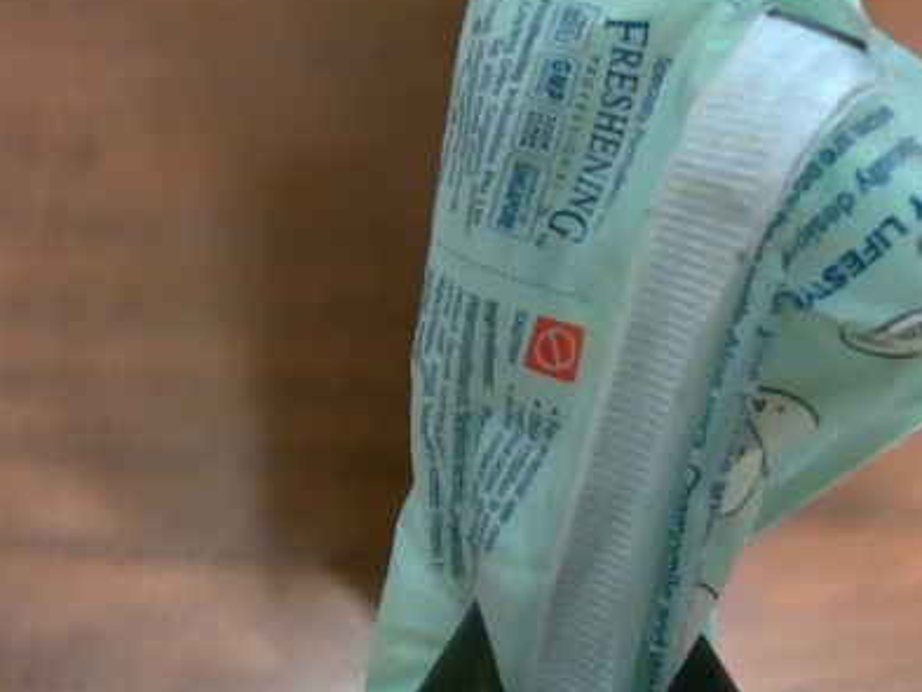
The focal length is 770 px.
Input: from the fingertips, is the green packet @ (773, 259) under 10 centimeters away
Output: yes
